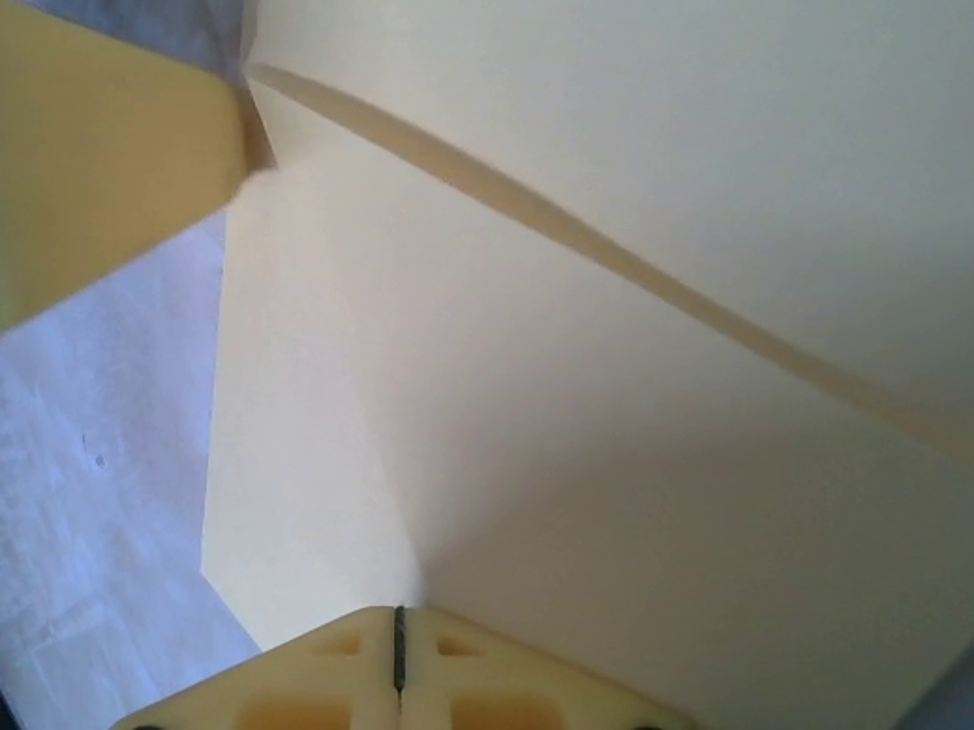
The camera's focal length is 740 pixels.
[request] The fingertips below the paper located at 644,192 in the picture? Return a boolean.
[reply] true
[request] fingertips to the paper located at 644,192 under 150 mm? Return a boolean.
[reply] true
